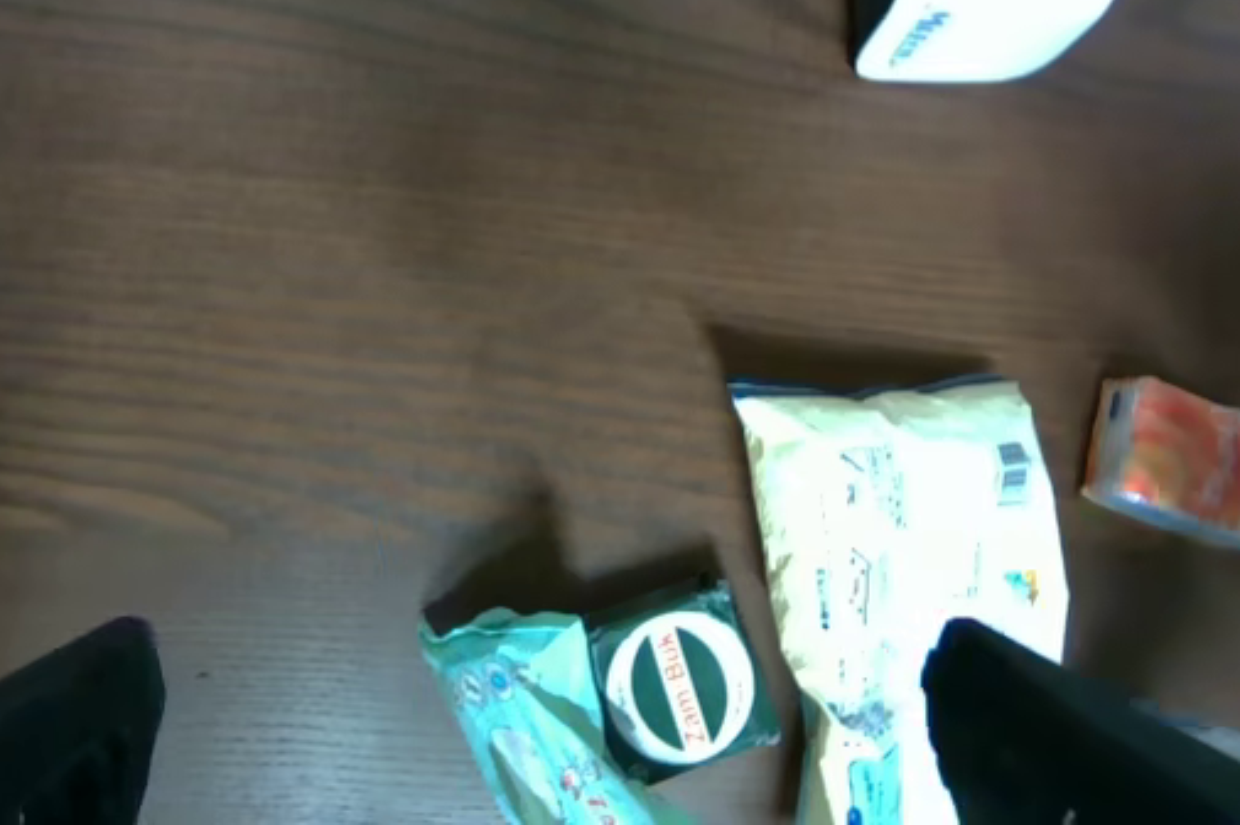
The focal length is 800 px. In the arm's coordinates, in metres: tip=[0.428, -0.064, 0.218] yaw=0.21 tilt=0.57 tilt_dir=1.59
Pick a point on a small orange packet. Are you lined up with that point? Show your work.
Small orange packet: at (1187, 460)
Going straight down, the gripper lands at: (466, 529)
Error right in the picture ≈ 0.284 m
Error up in the picture ≈ 0.028 m
Picture right, in the arm's axes = (cos(yaw), sin(yaw)) = (cos(0.21), sin(0.21)) = (0.978, 0.208)
Picture up, in the arm's axes = (-sin(yaw), cos(yaw)) = (-0.208, 0.978)
Move = error right * picture right + error up * picture up = 0.284 * (0.978, 0.208) + 0.028 * (-0.208, 0.978) = (0.272, 0.086) m
New position = tip + move = (0.428, -0.064) + (0.272, 0.086) = (0.700, 0.022) m
Length of the move = sqrt(0.272^2 + 0.086^2) = 0.285 m
Lined up (within 0.02 m)? 0.285 >= 0.02, so no
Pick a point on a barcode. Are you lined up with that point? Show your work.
Barcode: at (1012, 455)
Going straight down, the gripper lands at: (466, 529)
Error right in the picture ≈ 0.201 m
Error up in the picture ≈ 0.030 m
Picture right, in the arm's axes = (cos(yaw), sin(yaw)) = (cos(0.21), sin(0.21)) = (0.978, 0.208)
Picture up, in the arm's axes = (-sin(yaw), cos(yaw)) = (-0.208, 0.978)
Move = error right * picture right + error up * picture up = 0.201 * (0.978, 0.208) + 0.030 * (-0.208, 0.978) = (0.190, 0.071) m
New position = tip + move = (0.428, -0.064) + (0.190, 0.071) = (0.618, 0.007) m
Length of the move = sqrt(0.190^2 + 0.071^2) = 0.203 m
Lined up (within 0.02 m)? 0.203 >= 0.02, so no
